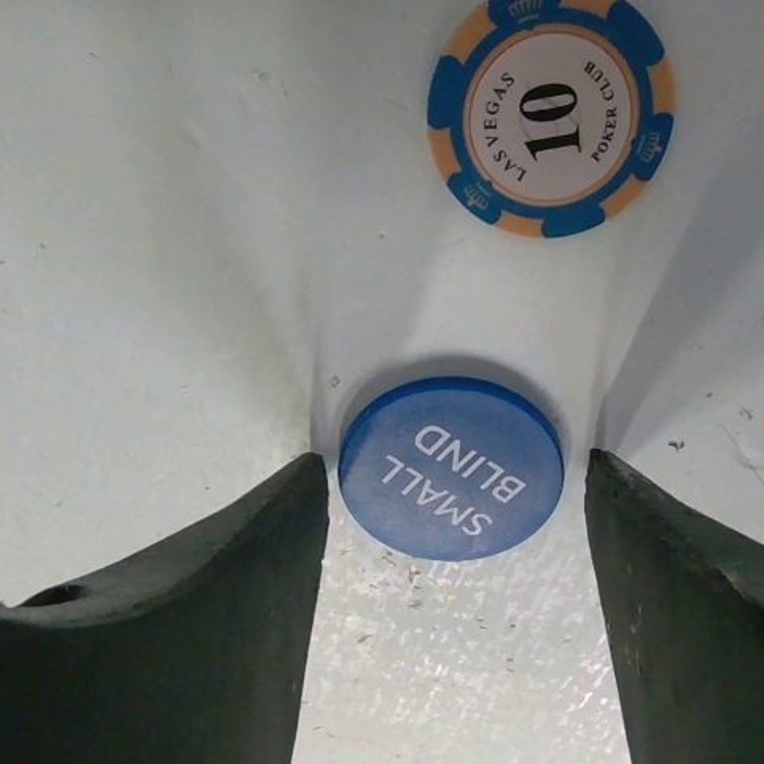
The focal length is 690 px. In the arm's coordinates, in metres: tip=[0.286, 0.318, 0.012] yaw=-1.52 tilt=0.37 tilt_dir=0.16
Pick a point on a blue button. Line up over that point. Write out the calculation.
Blue button: pixel (449, 452)
Spot straight below the gripper: (455, 463)
Error right in the image: about -0.002 m
Error up in the image: about 0.005 m
Image right, in the arm's axes = (cos(yaw), sin(yaw)) = (cos(-1.52), sin(-1.52)) = (0.051, -0.999)
Image up, in the arm's axes = (-sin(yaw), cos(yaw)) = (0.999, 0.051)
Move = error right * image right + error up * image up = -0.002 * (0.051, -0.999) + 0.005 * (0.999, 0.051) = (0.005, 0.002) m
Goal = tip + move = (0.286, 0.318) + (0.005, 0.002) = (0.291, 0.320) m
Length of the move = sqrt(0.005^2 + 0.002^2) = 0.005 m
Already lined up (within 0.02 m)? 0.005 < 0.02, so yes
